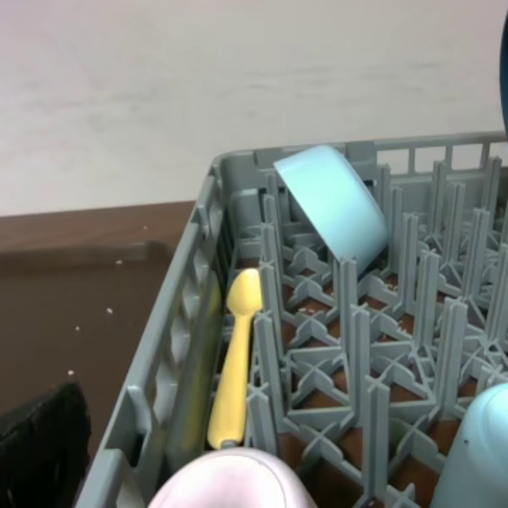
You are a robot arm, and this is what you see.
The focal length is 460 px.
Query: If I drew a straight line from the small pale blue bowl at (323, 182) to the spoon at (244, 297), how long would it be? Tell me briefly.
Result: Around 0.110 m, point to point.
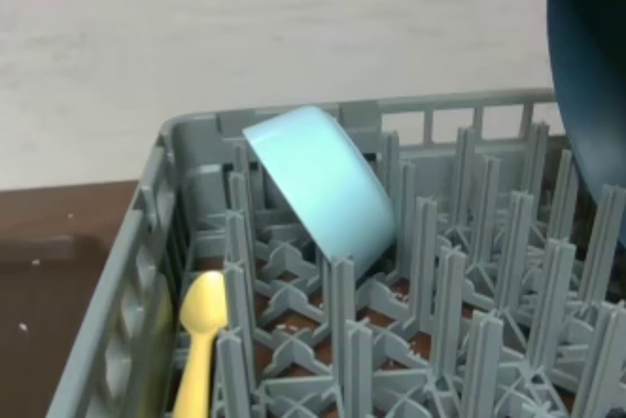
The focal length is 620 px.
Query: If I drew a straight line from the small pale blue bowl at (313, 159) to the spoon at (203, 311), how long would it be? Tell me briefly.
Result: Around 0.110 m, point to point.
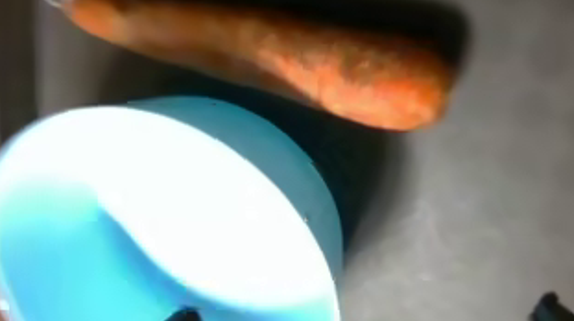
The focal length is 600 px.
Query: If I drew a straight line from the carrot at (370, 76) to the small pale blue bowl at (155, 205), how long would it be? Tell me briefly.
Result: Around 0.109 m, point to point.
